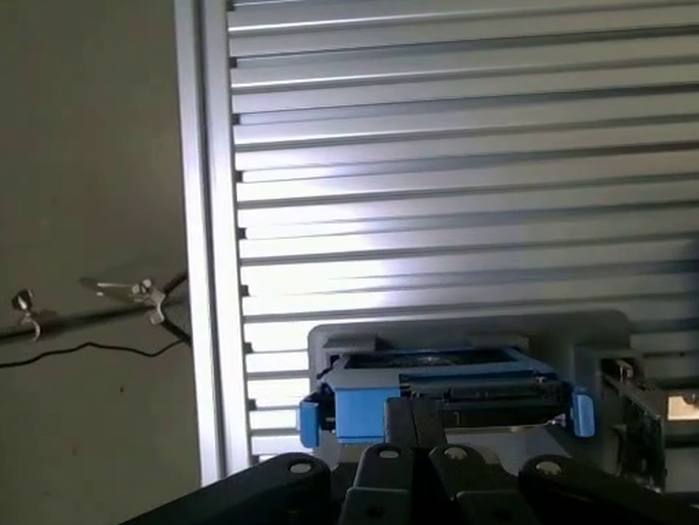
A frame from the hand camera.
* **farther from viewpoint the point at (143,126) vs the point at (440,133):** The point at (143,126).
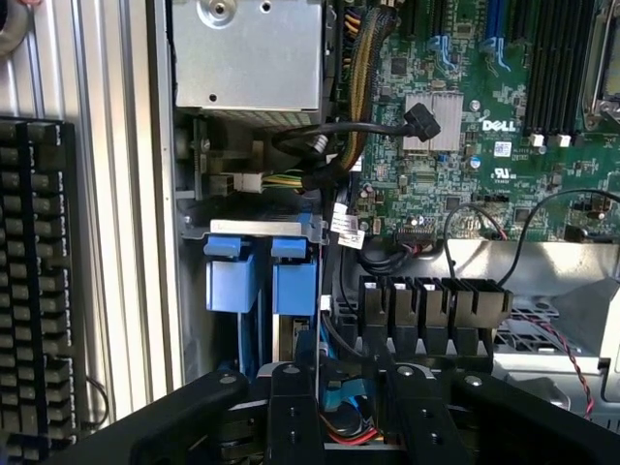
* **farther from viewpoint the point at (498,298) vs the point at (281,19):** The point at (498,298).
